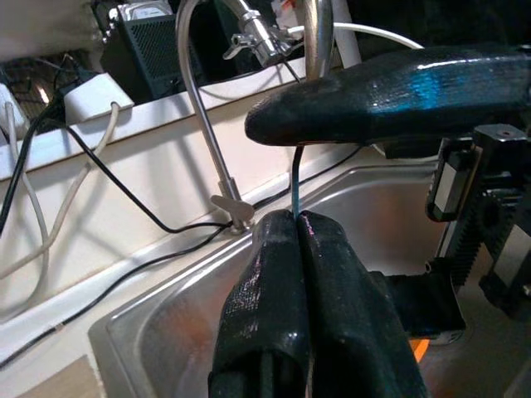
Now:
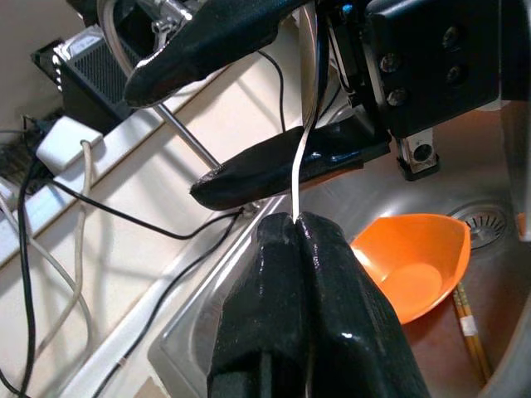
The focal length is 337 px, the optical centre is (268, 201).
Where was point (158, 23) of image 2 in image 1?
[240, 36]
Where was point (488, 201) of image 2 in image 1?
hidden
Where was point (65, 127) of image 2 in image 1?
[103, 83]
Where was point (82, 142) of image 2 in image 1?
[113, 103]
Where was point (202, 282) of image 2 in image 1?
[171, 278]
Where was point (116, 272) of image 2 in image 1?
[88, 237]
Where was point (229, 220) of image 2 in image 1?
[215, 229]
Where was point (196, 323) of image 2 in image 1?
[150, 317]
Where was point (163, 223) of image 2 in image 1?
[154, 207]
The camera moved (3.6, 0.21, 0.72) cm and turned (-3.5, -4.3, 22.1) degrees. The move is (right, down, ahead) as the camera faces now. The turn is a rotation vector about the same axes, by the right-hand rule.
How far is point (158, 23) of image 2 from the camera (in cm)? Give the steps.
Same point in image 1: (240, 36)
Lens distortion: small
Without the rotation = (240, 36) rotated by (3.5, 4.3, -22.1) degrees = (199, 31)
Parallax in x = 199 − 158 = 41 px
Pixels from centre = 199 − 268 = -69 px
Depth = (focal length × move right − pixels from centre × move ahead) / parallax = (337 × 3.6 − (-69) × 0.72) / 41 = (1213.2 − (-49.68)) / 41 = 1262.88 / 41 = 30.8 cm
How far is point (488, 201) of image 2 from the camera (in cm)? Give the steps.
Same point in image 1: hidden, so can't triangulate
Estimated depth ≈ 49.1 cm
